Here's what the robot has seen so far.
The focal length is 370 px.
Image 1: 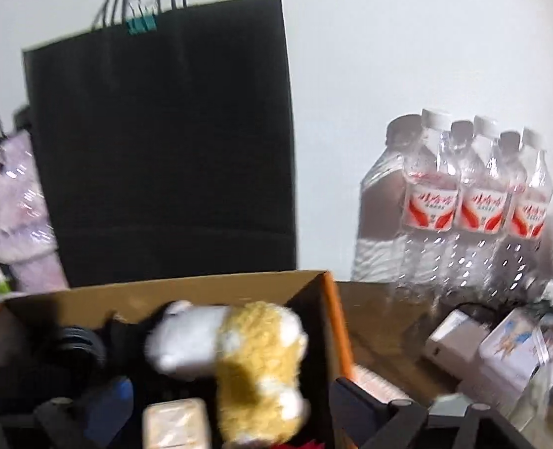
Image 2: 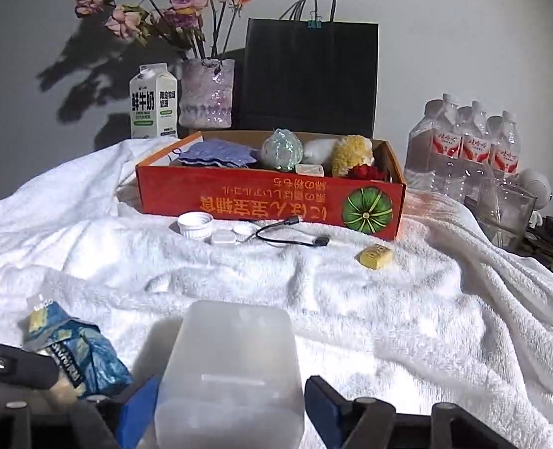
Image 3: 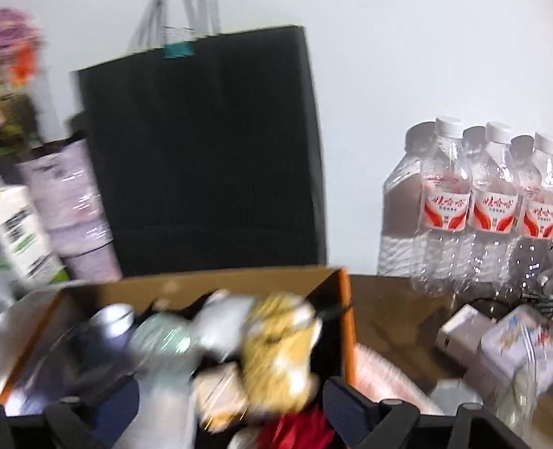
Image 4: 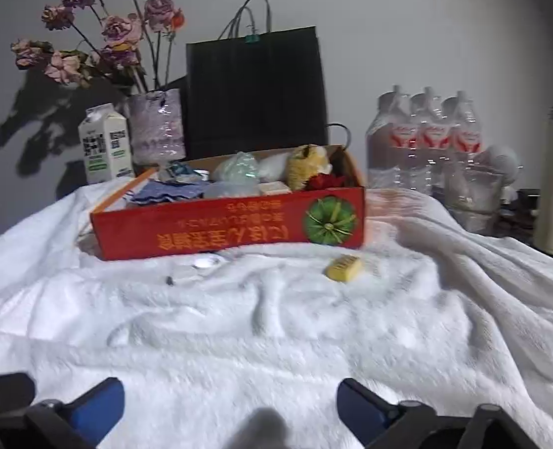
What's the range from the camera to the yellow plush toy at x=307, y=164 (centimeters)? ~49.8 cm.
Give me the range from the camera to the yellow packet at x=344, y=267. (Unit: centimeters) ~34.4 cm.
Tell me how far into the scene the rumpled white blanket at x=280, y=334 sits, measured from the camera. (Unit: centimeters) ~25.2 cm.
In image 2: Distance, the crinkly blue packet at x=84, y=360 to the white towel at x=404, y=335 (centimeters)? ~20.1 cm.
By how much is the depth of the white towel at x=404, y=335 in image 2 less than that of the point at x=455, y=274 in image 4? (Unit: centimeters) 7.1 cm.
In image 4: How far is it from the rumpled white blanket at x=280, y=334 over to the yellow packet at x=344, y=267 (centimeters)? ~11.6 cm.
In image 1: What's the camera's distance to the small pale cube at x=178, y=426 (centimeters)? ~21.3 cm.
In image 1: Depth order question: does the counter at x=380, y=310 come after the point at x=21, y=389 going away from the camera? Yes.
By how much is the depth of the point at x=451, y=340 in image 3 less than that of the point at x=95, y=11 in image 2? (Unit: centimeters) 26.9 cm.
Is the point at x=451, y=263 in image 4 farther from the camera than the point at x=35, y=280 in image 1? No.
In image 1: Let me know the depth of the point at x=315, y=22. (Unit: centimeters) ~33.6 cm.
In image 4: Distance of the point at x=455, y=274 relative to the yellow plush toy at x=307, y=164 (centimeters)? ~25.8 cm.
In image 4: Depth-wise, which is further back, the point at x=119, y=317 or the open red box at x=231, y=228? The open red box at x=231, y=228.
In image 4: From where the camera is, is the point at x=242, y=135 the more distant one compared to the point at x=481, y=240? Yes.
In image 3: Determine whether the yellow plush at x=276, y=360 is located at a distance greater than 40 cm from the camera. No.
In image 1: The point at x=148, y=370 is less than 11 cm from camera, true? No.
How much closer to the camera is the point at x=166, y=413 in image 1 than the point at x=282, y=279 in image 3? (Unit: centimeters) 12.4 cm.
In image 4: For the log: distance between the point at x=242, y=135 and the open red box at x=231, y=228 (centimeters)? ~30.3 cm.
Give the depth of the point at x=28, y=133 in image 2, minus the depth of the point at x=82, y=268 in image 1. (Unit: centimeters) 68.1 cm.
